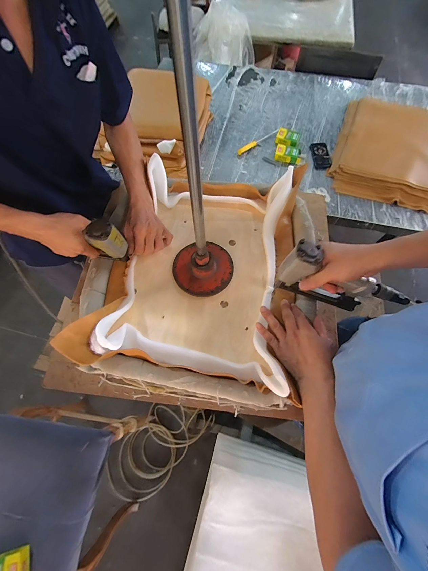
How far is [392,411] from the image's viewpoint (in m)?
0.226

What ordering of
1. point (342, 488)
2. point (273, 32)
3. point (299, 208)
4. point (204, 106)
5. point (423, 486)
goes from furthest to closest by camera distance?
point (273, 32), point (204, 106), point (299, 208), point (342, 488), point (423, 486)

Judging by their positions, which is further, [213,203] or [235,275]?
[213,203]

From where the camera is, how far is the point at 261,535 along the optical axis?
3.004 feet

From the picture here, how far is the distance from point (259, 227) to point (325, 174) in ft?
2.475

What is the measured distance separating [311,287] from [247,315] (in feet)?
0.527

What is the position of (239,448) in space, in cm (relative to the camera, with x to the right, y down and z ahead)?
(11.8, 74.0, 108.8)

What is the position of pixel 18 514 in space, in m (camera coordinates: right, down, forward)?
(-0.567, 0.663, 0.693)

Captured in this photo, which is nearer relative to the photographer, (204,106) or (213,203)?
(213,203)

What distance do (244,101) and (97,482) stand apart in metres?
1.892

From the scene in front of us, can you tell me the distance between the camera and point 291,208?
632 mm

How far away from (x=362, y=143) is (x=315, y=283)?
1.089 m

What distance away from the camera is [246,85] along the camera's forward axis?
1417mm

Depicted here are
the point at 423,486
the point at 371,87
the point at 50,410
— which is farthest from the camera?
the point at 371,87

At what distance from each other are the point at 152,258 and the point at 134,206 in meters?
0.130

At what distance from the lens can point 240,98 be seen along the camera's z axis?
1.362 metres

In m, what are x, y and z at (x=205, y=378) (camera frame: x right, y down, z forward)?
(-0.017, 0.185, 0.478)

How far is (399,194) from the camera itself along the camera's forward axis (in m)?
1.075

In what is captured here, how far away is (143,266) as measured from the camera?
22.63 inches

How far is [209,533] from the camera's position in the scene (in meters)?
0.887

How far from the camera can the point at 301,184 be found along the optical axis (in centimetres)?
112.5

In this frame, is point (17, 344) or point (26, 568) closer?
point (26, 568)

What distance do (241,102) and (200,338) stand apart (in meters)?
1.428
